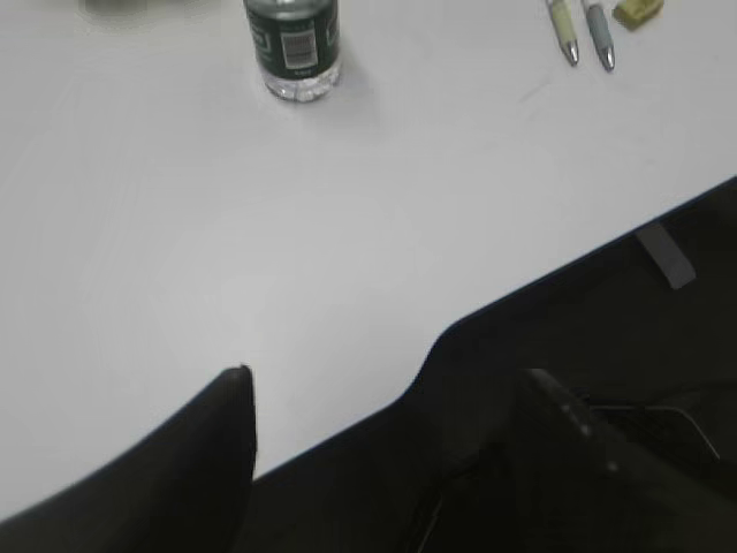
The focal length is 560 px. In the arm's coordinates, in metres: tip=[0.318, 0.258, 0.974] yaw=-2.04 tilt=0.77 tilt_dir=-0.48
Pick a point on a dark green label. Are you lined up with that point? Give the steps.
Dark green label: pixel (297, 48)
Where the gripper would land, going straight down: (360, 486)
Error right in the picture ≈ -0.048 m
Error up in the picture ≈ 0.238 m
Picture right, in the arm's axes = (cos(yaw), sin(yaw)) = (cos(-2.04), sin(-2.04)) = (-0.452, -0.892)
Picture up, in the arm's axes = (-sin(yaw), cos(yaw)) = (0.892, -0.452)
Move = error right × picture right + error up × picture up = -0.048 × (-0.452, -0.892) + 0.238 × (0.892, -0.452) = (0.234, -0.065) m
New position = tip + move = (0.318, 0.258) + (0.234, -0.065) = (0.552, 0.193) m
Distance to move = √(0.234² + (-0.065)²) = 0.243 m
Lined up (within 0.02 m)? 0.243 ≥ 0.02, so no
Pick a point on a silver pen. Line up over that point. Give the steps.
Silver pen: pixel (602, 23)
Where the gripper would land, going straight down: (360, 486)
Error right in the picture ≈ 0.168 m
Error up in the picture ≈ 0.308 m
Picture right, in the arm's axes = (cos(yaw), sin(yaw)) = (cos(-2.04), sin(-2.04)) = (-0.452, -0.892)
Picture up, in the arm's axes = (-sin(yaw), cos(yaw)) = (0.892, -0.452)
Move = error right × picture right + error up × picture up = 0.168 × (-0.452, -0.892) + 0.308 × (0.892, -0.452) = (0.199, -0.289) m
New position = tip + move = (0.318, 0.258) + (0.199, -0.289) = (0.517, -0.031) m
Distance to move = √(0.199² + (-0.289)²) = 0.351 m
Already lined up (within 0.02 m)? 0.351 ≥ 0.02, so no
